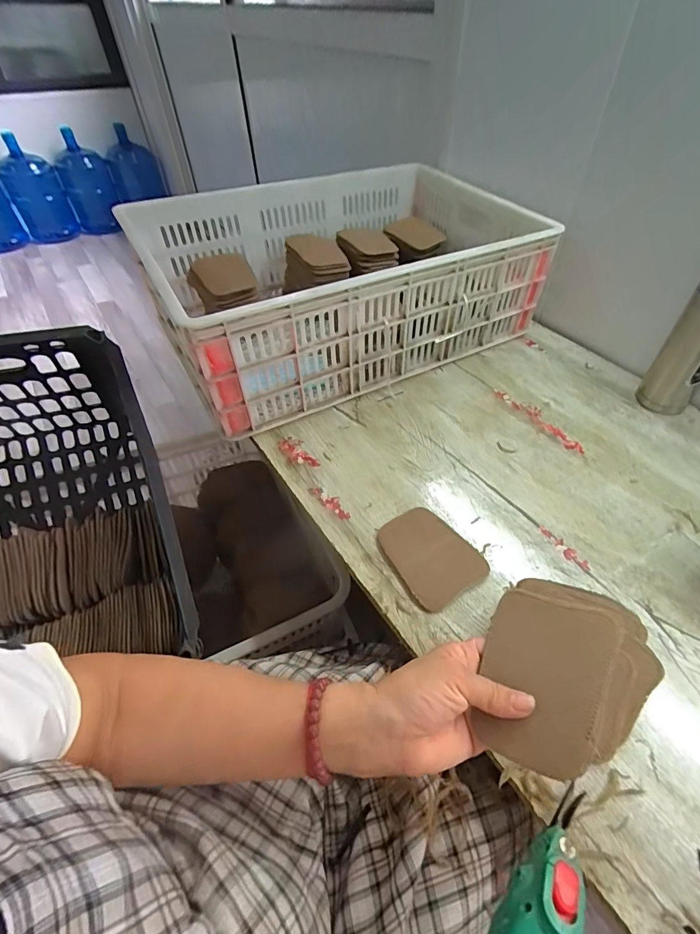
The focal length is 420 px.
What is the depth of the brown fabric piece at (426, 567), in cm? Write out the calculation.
Endpoints: (403, 513), (460, 596)
True size ~ 11.4 cm
Apparent size = sqrt((460 - 403)**2 + (596 - 513)**2) = 101 px
Distance from the camera = focal length * true size / apparent size = 420 * 11.4 / 101 = 47.4 cm
